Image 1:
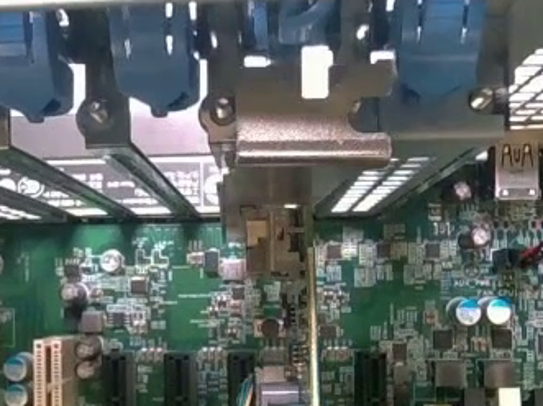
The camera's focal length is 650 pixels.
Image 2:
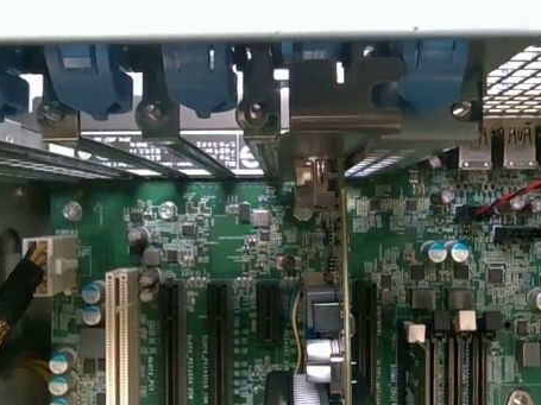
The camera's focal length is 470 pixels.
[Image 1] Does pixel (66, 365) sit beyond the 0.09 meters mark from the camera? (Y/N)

Y.

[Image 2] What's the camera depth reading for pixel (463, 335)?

I'd say 0.19 meters.

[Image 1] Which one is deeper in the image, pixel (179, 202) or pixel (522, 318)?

pixel (522, 318)

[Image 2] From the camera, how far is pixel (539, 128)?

The camera is 0.18 meters from pixel (539, 128).

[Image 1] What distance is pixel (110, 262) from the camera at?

It's 0.21 meters away.

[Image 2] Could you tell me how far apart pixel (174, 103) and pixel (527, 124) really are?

~0.15 meters

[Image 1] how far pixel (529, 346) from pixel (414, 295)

Best guess: 0.04 meters.

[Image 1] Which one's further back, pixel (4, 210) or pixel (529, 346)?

Farther: pixel (529, 346)

